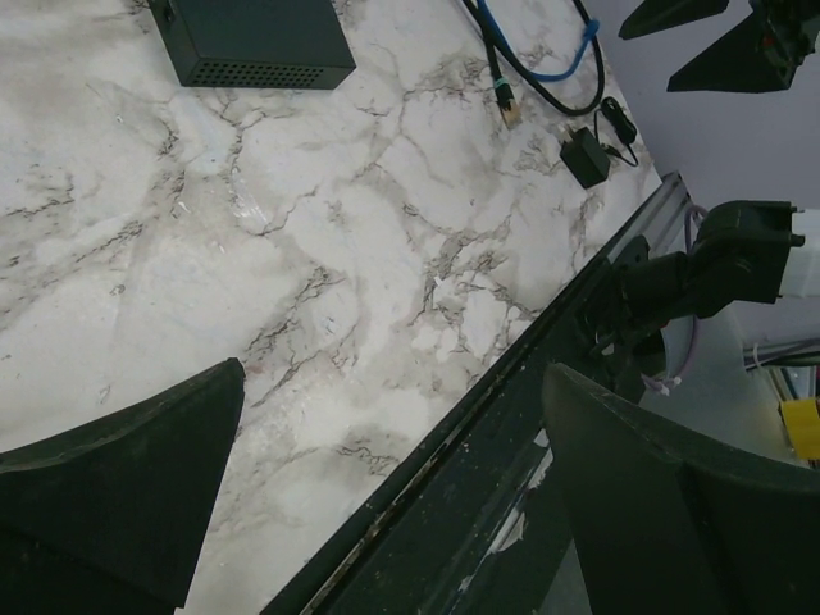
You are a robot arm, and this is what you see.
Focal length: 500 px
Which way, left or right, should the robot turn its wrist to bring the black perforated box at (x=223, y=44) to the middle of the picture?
left
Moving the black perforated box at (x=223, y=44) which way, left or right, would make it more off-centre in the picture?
left
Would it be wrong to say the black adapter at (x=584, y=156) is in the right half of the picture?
no
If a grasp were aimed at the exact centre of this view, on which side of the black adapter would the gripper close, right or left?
left
